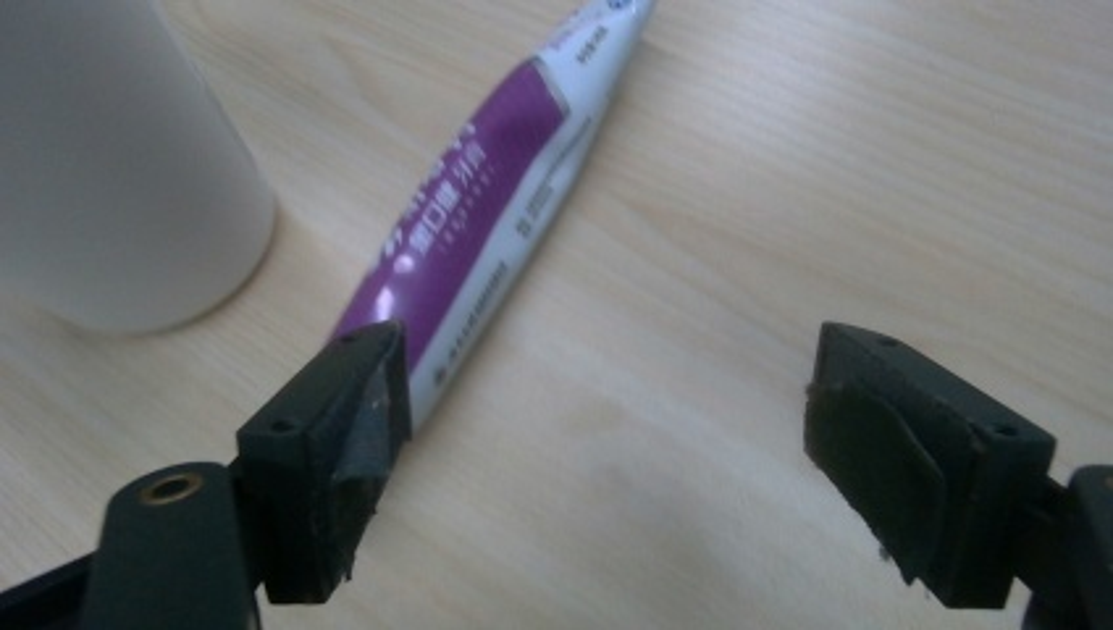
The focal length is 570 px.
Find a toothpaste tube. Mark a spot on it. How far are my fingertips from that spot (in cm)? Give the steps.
Where the fingertips would meet: pixel (600, 347), depth ≈ 11.2 cm
Toothpaste tube: pixel (476, 216), depth ≈ 15.3 cm
Forward = object depth - fingertip depth = 15.3 - 11.2 = 4.1 cm
Right of the fingertips ≈ -3.0 cm
Down from the fingertips ≈ -3.3 cm
Total distance = sqrt(forward^2 + right^2 + down^2) = sqrt(4.1^2 + (-3.0)^2 + (-3.3)^2) = 6.1 cm
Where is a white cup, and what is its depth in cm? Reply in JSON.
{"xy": [137, 203], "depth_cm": 12.9}
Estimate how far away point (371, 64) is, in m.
0.215
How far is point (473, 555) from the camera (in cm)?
14.4
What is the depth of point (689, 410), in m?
0.158
